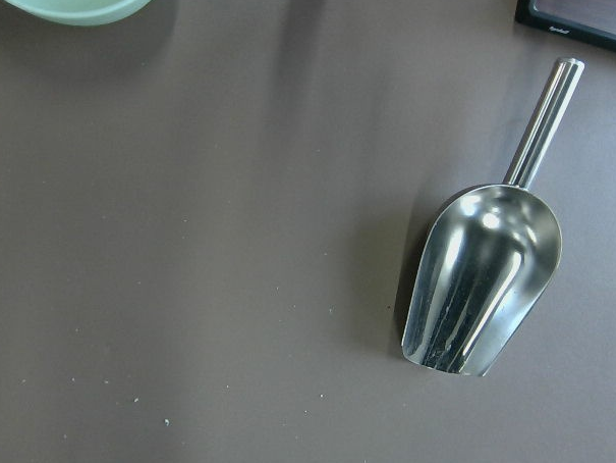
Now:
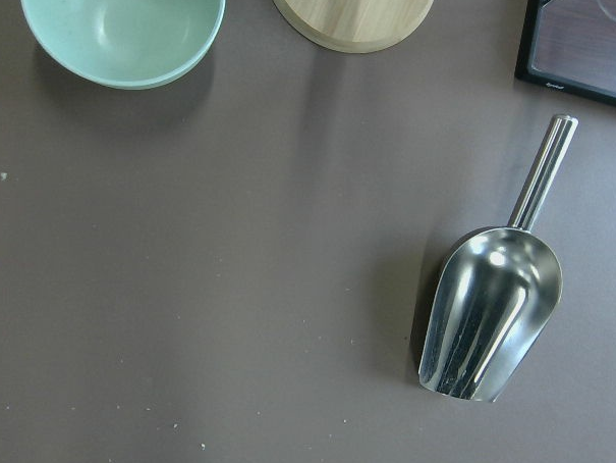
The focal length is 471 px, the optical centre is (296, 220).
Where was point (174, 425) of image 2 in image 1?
[135, 400]
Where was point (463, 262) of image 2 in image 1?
[453, 224]
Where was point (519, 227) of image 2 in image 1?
[516, 185]
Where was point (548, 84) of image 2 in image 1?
[551, 27]
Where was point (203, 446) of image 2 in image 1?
[167, 421]
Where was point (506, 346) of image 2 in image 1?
[498, 316]
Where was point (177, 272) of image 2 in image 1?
[137, 234]
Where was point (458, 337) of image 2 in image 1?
[446, 306]
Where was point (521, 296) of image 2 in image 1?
[516, 261]
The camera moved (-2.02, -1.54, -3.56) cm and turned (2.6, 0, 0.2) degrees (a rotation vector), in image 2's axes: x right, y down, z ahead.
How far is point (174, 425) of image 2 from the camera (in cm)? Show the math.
Same point in image 1: (135, 400)
Lens distortion: small
With the camera's turn undone = (135, 400) rotated by (-2.6, 0, -0.2) degrees = (133, 426)
Shift in x = 133 - 174 = -41 px
Pixels from centre = 133 - 296 = -163 px
Depth = (focal length * move right - pixels from centre * move ahead) / shift = (471 * (-2.02) - (-163) * (-3.56)) / (-41) = (-951.42 - 580.28) / (-41) = -1531.7 / (-41) = 37.4 cm
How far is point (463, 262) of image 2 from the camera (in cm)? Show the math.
Same point in image 1: (453, 224)
Lens distortion: small
With the camera's turn undone = (453, 224) rotated by (-2.6, 0, -0.2) degrees = (453, 245)
Shift in y = 245 - 262 = -17 px
Pixels from centre = 245 - 220 = 25 px
Depth = (focal length * move down - pixels from centre * move ahead) / shift = (471 * (-1.54) - 25 * (-3.56)) / (-17) = (-725.34 - (-89)) / (-17) = -636.34 / (-17) = 37.4 cm
